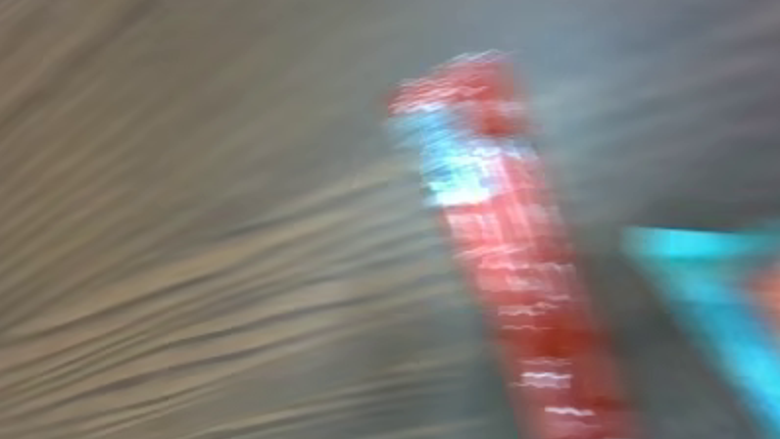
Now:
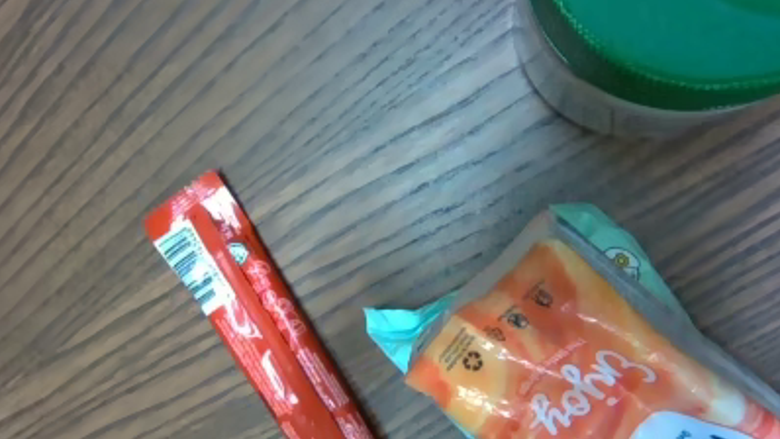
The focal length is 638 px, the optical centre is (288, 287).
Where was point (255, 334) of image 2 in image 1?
[500, 237]
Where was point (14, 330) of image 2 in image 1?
[202, 193]
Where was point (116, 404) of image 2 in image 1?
[301, 292]
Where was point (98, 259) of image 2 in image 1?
[320, 132]
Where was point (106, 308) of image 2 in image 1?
[316, 186]
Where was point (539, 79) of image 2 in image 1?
out of view
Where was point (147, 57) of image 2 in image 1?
out of view
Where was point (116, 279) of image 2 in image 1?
[336, 156]
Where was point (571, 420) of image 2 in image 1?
out of view
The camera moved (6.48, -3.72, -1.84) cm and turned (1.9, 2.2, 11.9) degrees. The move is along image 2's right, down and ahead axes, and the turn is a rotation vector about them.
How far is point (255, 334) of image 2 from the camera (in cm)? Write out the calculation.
Same point in image 1: (500, 237)
Lens distortion: small
Corrected for the turn = (500, 237) rotated by (-1.9, -2.2, -11.9) degrees = (460, 219)
Shift in x = 460 - 255 = 205 px
Pixels from centre = 460 - 288 = 172 px
Depth = (focal length · move right - pixels from centre · move ahead) / shift = (638 · 6.48 - 172 · (-1.84)) / 205 = (4134.24 - (-316.48)) / 205 = 4450.72 / 205 = 21.7 cm
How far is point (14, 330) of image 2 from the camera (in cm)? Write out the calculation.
Same point in image 1: (202, 193)
Lens distortion: small
Corrected for the turn = (202, 193) rotated by (-1.9, -2.2, -11.9) degrees = (162, 236)
Shift in x = 162 - 14 = 148 px
Pixels from centre = 162 - 288 = -126 px
Depth = (focal length · move right - pixels from centre · move ahead) / shift = (638 · 6.48 - (-126) · (-1.84)) / 148 = (4134.24 - 231.84) / 148 = 3902.4 / 148 = 26.4 cm
